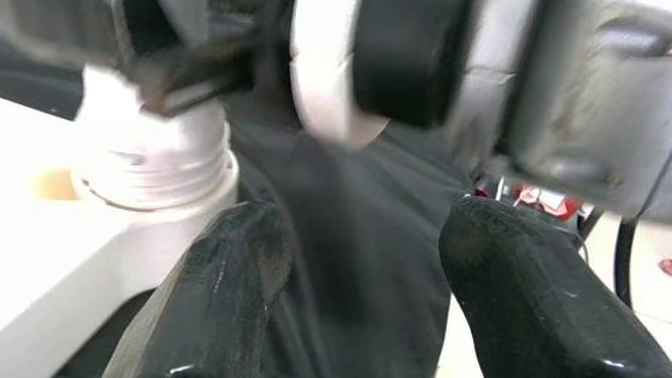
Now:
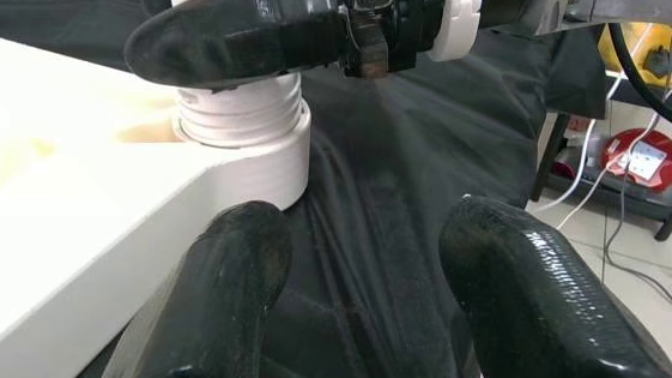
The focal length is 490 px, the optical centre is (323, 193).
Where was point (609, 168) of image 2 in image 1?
[522, 197]
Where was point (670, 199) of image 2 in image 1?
[574, 226]
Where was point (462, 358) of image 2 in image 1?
out of view
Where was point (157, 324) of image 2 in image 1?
on the gripper
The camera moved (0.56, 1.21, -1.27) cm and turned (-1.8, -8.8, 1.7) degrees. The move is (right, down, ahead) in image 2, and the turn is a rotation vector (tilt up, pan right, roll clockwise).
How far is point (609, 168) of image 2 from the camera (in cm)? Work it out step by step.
In image 1: (522, 197)
Lens distortion: small
Corrected for the turn = (522, 197) rotated by (1.8, 8.8, -1.7) degrees = (616, 174)
Shift in x = 616 − 609 = 7 px, too small to triangulate
Depth by eye ≈ 107.2 cm
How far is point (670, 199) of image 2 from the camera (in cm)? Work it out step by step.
In image 1: (574, 226)
Lens distortion: small
Corrected for the turn = (574, 226) rotated by (1.8, 8.8, -1.7) degrees = (678, 204)
Shift in x = 678 − 670 = 8 px, too small to triangulate
Depth by eye ≈ 106.7 cm
